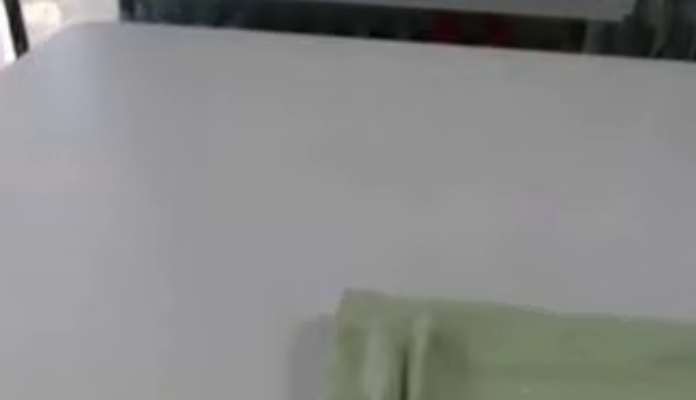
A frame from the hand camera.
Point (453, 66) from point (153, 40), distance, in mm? 247
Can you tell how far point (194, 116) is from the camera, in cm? 48.5
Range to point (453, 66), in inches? 22.9
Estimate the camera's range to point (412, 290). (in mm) 327
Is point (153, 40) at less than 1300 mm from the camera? yes
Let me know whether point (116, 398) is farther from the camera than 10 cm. yes
